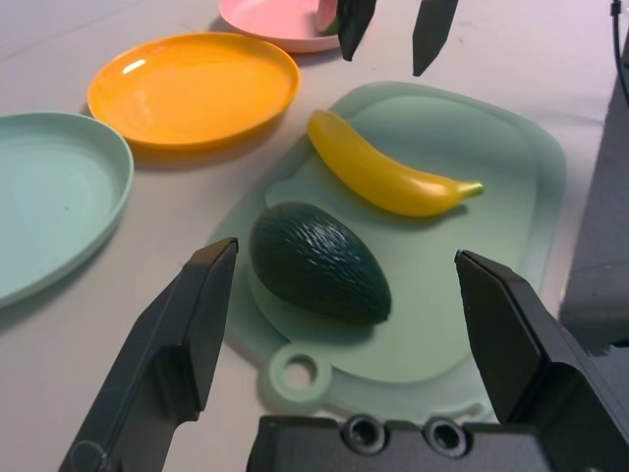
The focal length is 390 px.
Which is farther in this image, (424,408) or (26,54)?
(26,54)

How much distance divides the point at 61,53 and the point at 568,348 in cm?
55.2

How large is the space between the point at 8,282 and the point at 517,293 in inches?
12.03

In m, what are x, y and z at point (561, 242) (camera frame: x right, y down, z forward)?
(0.175, 0.003, 0.273)

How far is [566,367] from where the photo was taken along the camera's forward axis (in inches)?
2.96

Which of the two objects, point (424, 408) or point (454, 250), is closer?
point (424, 408)

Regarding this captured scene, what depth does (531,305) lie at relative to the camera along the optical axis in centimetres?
9.0

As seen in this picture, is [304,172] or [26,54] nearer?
[304,172]

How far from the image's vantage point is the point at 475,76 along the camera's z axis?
40.2cm

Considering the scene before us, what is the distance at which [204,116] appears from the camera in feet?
1.19

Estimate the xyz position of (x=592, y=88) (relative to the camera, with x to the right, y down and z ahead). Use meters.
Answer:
(0.281, -0.151, 0.389)

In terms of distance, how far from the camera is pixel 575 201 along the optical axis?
29.5cm

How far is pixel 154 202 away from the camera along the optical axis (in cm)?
31.0

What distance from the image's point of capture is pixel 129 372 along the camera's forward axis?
7.2cm

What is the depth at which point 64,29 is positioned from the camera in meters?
0.48

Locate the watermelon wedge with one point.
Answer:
(330, 21)

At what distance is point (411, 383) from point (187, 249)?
6.92 inches

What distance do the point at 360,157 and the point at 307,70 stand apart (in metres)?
0.18
